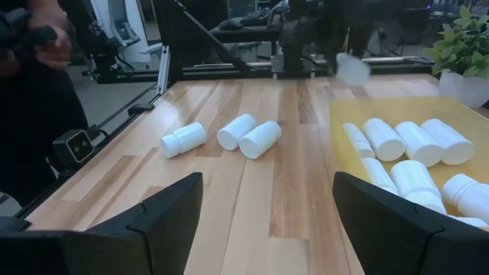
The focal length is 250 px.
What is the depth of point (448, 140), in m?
0.335
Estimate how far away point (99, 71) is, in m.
0.827
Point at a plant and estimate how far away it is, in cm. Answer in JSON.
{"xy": [459, 53], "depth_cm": 44.6}
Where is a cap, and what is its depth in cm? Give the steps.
Pixel: (170, 145)
Edge pixels: (166, 135), (173, 155)
Size in the image = √((173 − 166)² + (155 − 135)²) = 21 px
Actual size ≈ 3.4 cm
Depth = focal length × actual size / size in the image = 250 × 3.4 / 21 = 40.5 cm
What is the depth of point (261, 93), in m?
0.634
